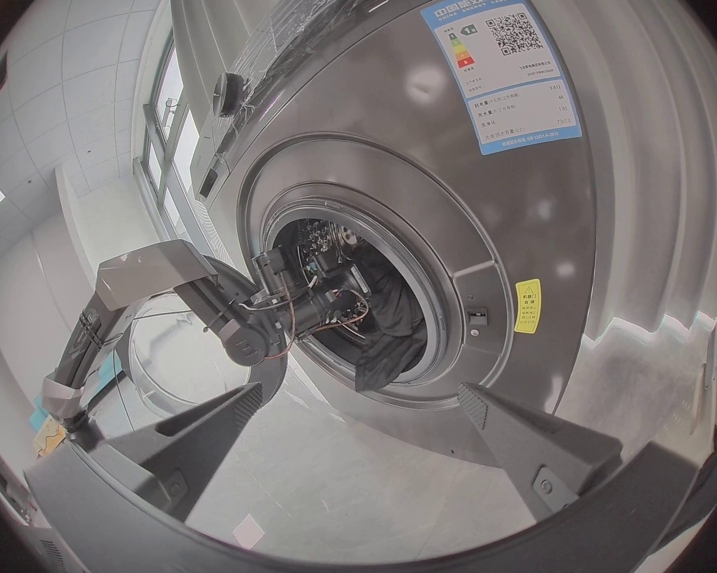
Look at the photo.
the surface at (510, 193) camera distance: 111 mm
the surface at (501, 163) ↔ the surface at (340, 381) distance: 473 mm
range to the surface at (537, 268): 125 mm
